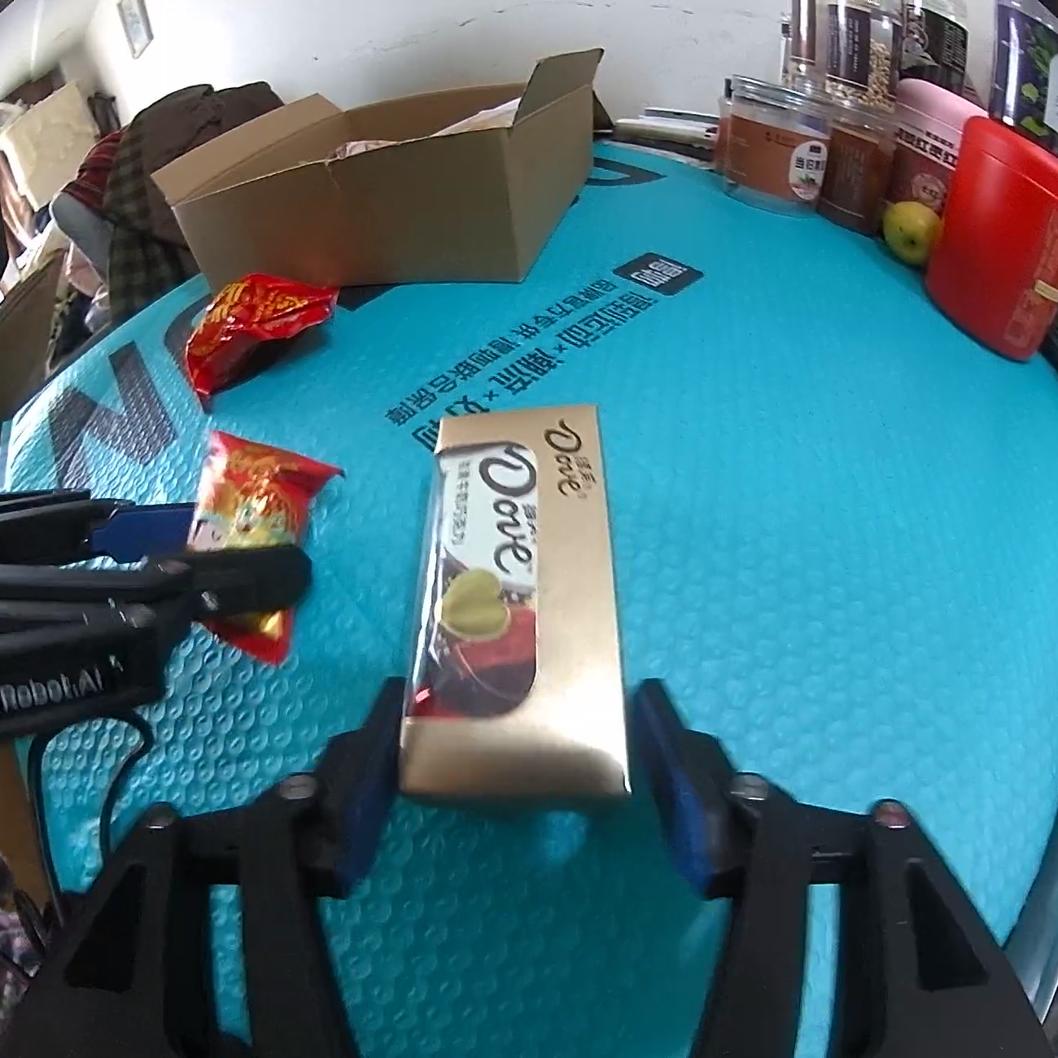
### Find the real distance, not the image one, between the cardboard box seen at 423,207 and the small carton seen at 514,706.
My estimate is 23.0 centimeters.

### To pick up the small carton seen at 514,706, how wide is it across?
Looks like 4.1 centimeters.

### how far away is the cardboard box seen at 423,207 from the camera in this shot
The depth is 19.9 centimeters.

